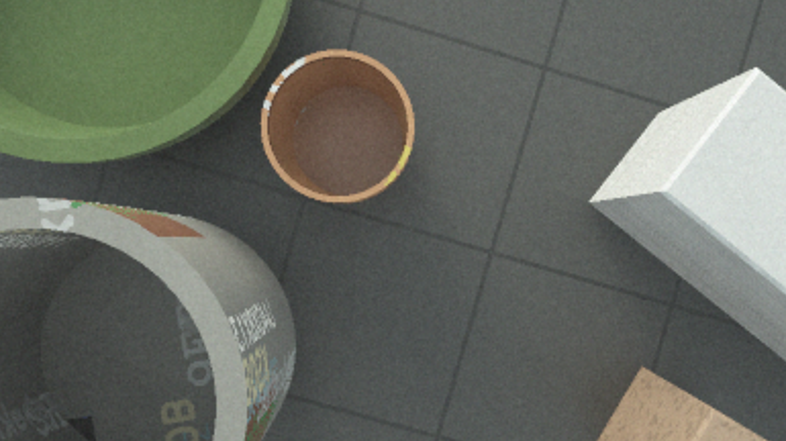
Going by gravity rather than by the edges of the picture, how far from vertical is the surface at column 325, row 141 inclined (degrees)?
around 90°

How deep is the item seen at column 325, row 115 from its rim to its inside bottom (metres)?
around 0.031 meters

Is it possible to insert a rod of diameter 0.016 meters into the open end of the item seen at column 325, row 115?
yes

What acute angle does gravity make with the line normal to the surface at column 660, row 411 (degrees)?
around 90°

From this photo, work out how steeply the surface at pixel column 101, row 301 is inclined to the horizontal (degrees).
around 0°

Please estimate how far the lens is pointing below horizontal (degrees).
around 89°

